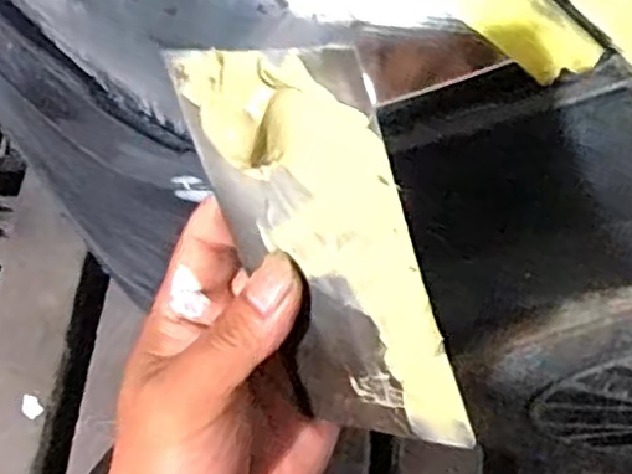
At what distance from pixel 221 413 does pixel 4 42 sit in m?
0.351

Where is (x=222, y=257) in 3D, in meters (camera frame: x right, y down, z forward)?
(-0.033, 0.007, 0.271)

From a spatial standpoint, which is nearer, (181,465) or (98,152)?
(181,465)

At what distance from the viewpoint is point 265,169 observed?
239 mm

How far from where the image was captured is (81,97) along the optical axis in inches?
18.20

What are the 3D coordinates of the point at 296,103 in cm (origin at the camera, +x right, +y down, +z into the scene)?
(-0.6, -3.8, 21.8)

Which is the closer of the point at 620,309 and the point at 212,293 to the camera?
the point at 212,293

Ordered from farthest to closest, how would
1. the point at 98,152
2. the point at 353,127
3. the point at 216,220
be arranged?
the point at 98,152
the point at 216,220
the point at 353,127

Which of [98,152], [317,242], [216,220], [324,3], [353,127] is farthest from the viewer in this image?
[98,152]

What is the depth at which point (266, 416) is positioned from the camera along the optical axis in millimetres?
277

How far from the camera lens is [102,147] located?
45.9 cm

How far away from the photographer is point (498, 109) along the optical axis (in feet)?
1.037

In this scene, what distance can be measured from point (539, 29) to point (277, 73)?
121mm

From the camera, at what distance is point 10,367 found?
39.02 inches

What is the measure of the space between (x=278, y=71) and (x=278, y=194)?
4.1cm

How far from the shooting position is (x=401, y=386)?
0.245m

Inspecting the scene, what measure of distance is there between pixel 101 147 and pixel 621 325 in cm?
33.8

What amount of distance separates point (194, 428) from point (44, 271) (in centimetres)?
88.5

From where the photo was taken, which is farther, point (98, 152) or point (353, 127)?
point (98, 152)

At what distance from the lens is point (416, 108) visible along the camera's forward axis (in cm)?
32.8

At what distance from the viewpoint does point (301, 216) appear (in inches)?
9.38

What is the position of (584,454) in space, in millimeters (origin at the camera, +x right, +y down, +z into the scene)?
(318, 258, 903)

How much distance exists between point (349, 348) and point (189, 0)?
0.173 m
